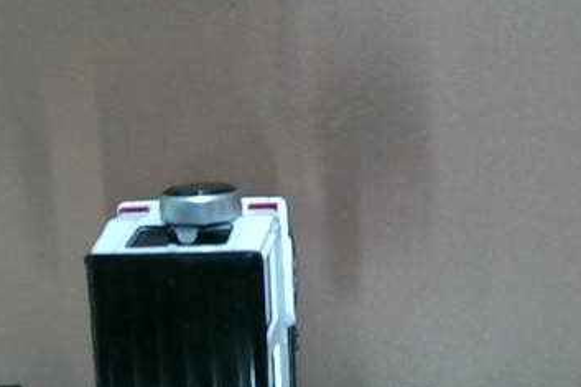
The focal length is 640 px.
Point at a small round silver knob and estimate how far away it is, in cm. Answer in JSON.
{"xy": [201, 208], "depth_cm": 14.3}
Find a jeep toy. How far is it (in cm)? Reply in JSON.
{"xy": [198, 368], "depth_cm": 13.5}
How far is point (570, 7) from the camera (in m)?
0.179
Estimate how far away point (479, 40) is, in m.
0.182
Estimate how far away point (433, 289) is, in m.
0.193
